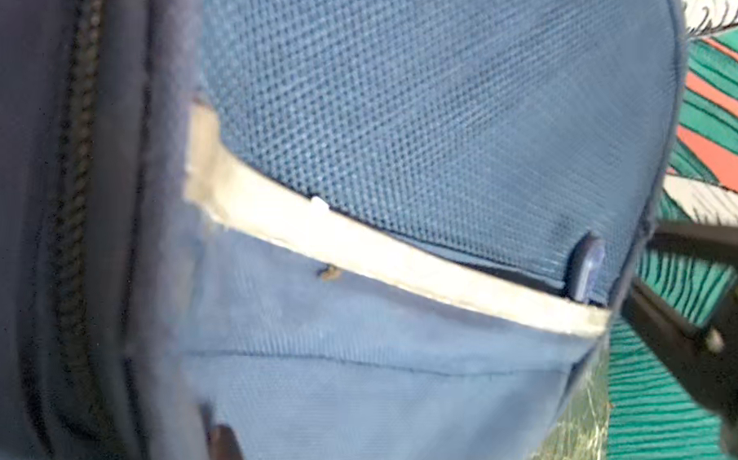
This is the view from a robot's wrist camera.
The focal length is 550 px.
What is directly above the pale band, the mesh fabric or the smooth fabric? The mesh fabric
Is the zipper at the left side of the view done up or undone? The zipper looks done up along the part that shows.
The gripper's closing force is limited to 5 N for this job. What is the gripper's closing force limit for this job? 5 N
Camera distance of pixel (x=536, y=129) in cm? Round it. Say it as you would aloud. sixteen centimetres
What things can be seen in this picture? A blue fabric bag, a patterned cloth and dark gripper parts
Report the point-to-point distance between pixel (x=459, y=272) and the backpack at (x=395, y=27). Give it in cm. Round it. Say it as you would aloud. six centimetres
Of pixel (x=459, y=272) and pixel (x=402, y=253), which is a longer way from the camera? pixel (x=459, y=272)
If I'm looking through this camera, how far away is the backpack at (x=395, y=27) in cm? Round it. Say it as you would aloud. ten centimetres
